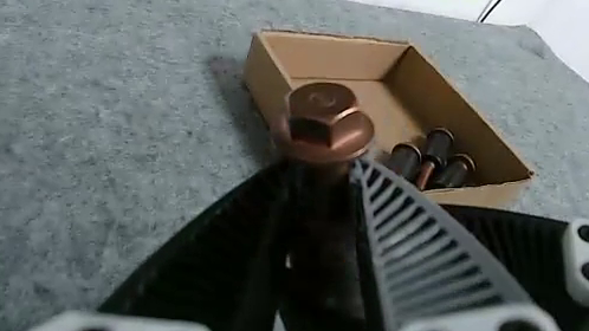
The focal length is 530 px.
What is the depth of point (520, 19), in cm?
76.0
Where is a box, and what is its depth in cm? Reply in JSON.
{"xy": [401, 91], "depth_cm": 45.7}
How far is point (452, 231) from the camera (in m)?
0.102
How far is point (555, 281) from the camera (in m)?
0.113
